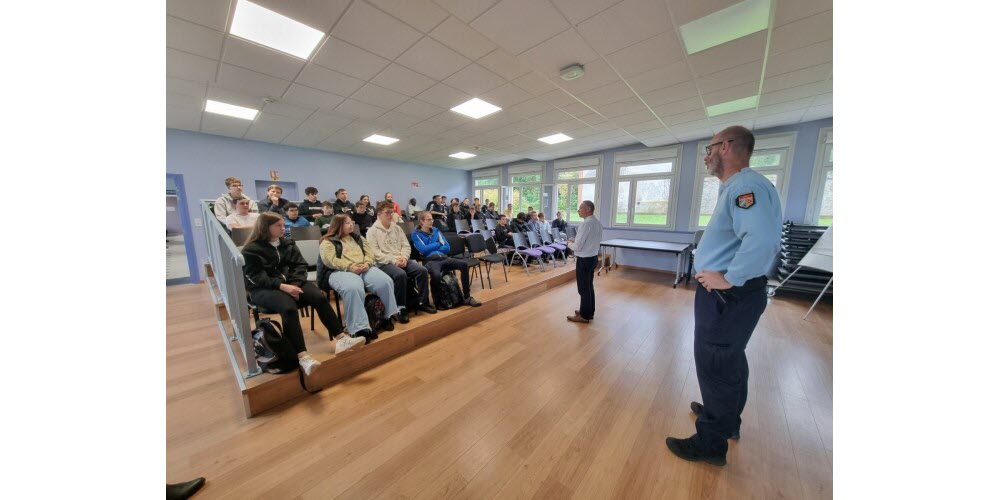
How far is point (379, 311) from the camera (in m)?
2.47
